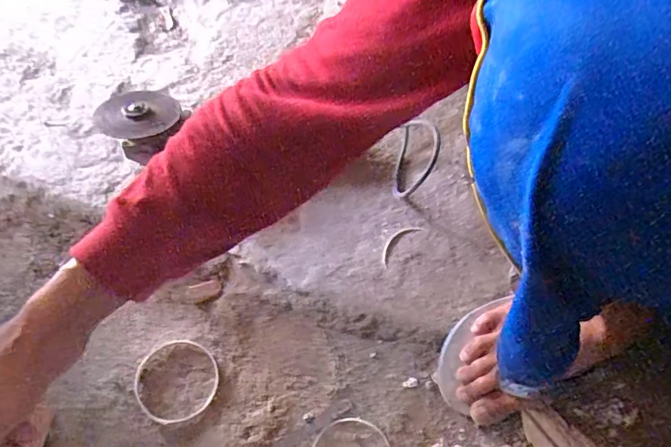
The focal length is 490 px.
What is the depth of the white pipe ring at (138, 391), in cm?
54.0
